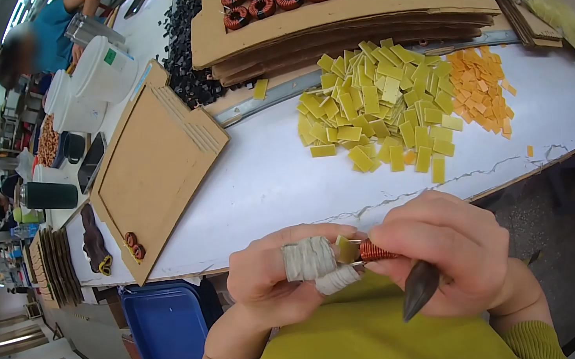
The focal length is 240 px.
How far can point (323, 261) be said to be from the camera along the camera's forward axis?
0.396ft

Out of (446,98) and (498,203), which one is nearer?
(446,98)

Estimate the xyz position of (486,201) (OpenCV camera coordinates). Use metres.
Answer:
(0.710, 0.073, 0.642)

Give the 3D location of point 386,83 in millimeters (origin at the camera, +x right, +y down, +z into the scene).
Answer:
(98, -100, 217)

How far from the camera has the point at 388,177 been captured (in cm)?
25.1

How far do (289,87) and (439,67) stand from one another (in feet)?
0.62

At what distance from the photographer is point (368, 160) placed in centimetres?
25.4

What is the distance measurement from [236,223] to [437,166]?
0.26 metres

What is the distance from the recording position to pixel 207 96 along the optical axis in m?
0.31

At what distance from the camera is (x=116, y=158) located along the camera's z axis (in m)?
0.38

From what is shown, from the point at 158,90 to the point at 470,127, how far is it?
0.45m

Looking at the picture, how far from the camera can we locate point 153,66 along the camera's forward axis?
336 mm

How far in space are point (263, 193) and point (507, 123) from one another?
13.03 inches

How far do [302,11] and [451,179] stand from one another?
24.0cm

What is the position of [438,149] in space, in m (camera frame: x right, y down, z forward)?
(0.169, -0.036, 0.232)

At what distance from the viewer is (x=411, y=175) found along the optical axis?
0.797 ft

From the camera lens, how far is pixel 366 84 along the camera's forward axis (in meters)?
0.23

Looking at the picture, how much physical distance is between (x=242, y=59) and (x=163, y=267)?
34.3cm

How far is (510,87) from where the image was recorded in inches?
7.67
